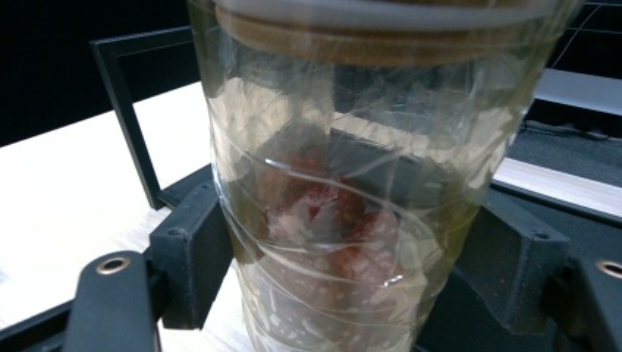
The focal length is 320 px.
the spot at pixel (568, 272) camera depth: 6.7 cm.
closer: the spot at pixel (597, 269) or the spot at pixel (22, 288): The spot at pixel (597, 269).
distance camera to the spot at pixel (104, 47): 20.3 cm.
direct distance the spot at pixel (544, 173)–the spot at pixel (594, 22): 138.0 cm.
